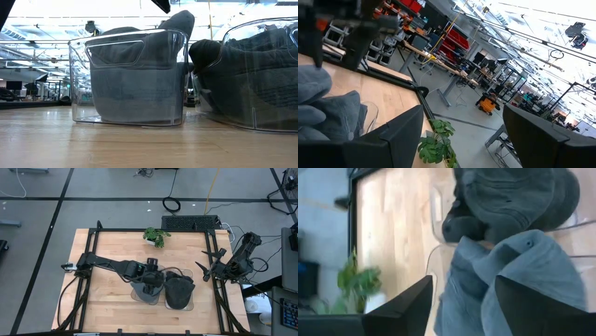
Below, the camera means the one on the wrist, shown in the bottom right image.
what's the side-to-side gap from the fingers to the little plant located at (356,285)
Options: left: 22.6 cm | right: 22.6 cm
left: 22.6 cm
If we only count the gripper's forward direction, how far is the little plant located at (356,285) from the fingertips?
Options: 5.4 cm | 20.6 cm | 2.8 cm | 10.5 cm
20.6 cm
